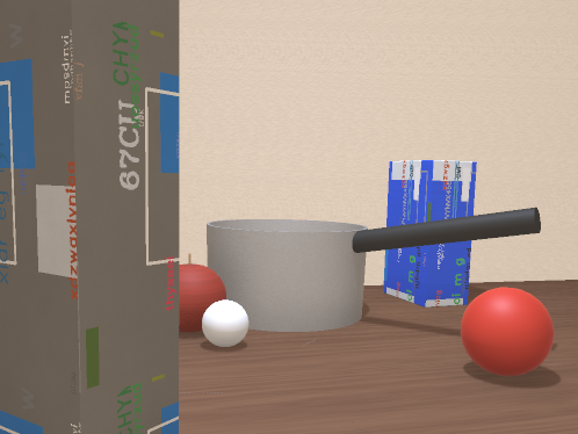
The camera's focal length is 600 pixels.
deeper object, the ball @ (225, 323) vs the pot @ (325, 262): the pot
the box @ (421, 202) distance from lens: 69.9 centimetres
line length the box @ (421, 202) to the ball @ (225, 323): 31.1 centimetres
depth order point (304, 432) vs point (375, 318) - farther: point (375, 318)
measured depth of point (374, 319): 62.4 centimetres
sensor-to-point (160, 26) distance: 26.4 centimetres
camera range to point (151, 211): 26.4 centimetres
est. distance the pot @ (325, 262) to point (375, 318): 10.6 centimetres
